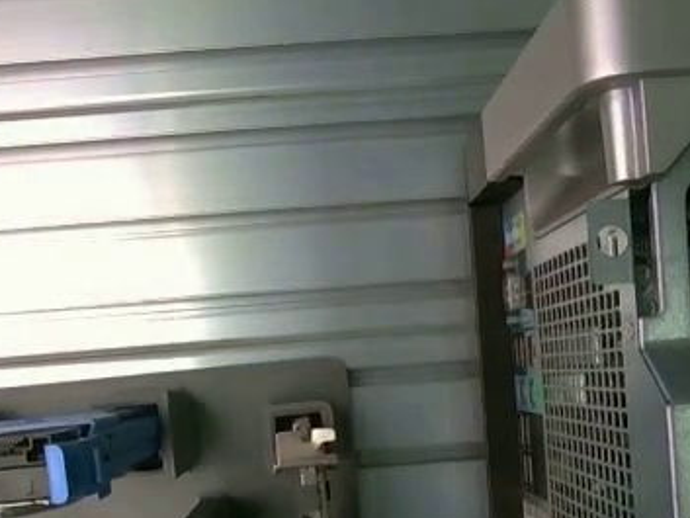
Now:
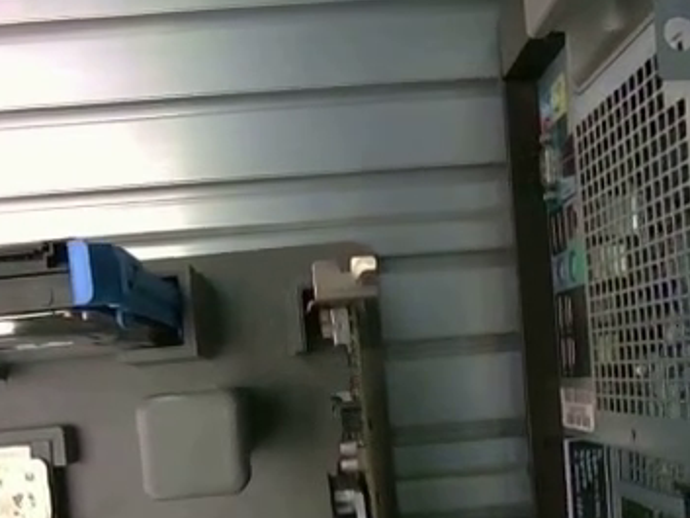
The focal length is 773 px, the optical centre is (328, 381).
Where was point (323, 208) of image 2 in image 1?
[298, 324]
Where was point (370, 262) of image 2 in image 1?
[329, 433]
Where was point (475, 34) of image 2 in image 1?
[444, 156]
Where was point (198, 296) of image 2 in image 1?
[177, 414]
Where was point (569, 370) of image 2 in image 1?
[530, 486]
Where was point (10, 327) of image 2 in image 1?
out of view
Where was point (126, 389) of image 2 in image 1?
[110, 498]
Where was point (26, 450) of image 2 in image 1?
out of view
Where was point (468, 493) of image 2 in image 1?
out of view
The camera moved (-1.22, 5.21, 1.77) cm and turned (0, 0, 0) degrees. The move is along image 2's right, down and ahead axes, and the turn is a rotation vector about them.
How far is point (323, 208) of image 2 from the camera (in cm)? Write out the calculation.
Match in image 1: (298, 324)
Lens distortion: small
With the camera's turn undone = (298, 324) rotated by (0, 0, 0) degrees = (298, 324)
Disparity in y = 324 - 208 = 116 px
Pixels from centre = 324 - 381 = -57 px
Depth = (focal length × move down - pixels from centre × move ahead) / disparity = (773 × 5.21 - (-57) × 1.77) / 116 = (4027.33 - (-100.89)) / 116 = 4128.22 / 116 = 35.6 cm
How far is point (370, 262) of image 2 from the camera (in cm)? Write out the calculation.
Match in image 1: (329, 433)
Lens distortion: small
With the camera's turn undone = (329, 433) rotated by (0, 0, 0) degrees = (329, 433)
Disparity in y = 433 - 262 = 171 px
Pixels from centre = 433 - 381 = 52 px
Depth = (focal length × move down - pixels from centre × move ahead) / disparity = (773 × 5.21 - 52 × 1.77) / 171 = (4027.33 - 92.04) / 171 = 3935.29 / 171 = 23.0 cm
